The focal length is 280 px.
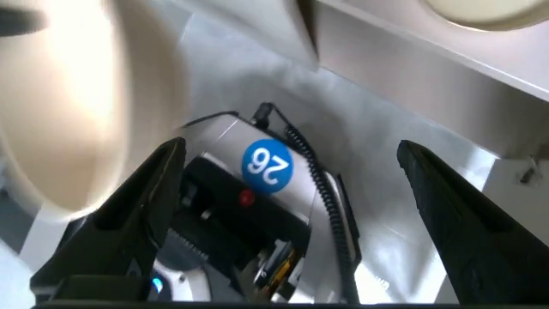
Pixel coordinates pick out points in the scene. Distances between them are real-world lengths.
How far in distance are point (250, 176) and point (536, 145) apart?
45.7 cm

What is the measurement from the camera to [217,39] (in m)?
0.753

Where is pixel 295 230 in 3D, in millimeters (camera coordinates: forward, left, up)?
(497, -37, -135)

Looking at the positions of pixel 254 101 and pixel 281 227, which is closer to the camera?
pixel 281 227

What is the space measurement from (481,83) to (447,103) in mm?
57

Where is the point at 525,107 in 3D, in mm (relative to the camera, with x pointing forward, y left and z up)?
(433, -390, 73)

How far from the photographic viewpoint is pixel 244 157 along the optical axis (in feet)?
1.683

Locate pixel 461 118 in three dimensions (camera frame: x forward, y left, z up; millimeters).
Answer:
(460, -309, 60)

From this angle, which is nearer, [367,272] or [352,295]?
[352,295]

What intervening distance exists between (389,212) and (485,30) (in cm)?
50.3

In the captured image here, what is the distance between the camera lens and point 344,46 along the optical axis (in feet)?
1.696

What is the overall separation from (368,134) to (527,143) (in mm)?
290

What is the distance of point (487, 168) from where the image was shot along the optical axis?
600 mm

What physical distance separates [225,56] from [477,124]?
0.589 metres

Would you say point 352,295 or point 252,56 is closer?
point 352,295

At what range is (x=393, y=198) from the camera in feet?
2.170

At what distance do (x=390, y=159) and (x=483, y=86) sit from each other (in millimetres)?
250

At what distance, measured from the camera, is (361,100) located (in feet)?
2.184

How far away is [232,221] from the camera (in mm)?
528

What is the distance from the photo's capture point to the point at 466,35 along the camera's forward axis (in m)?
0.241

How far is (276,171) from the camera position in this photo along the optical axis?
49.7cm
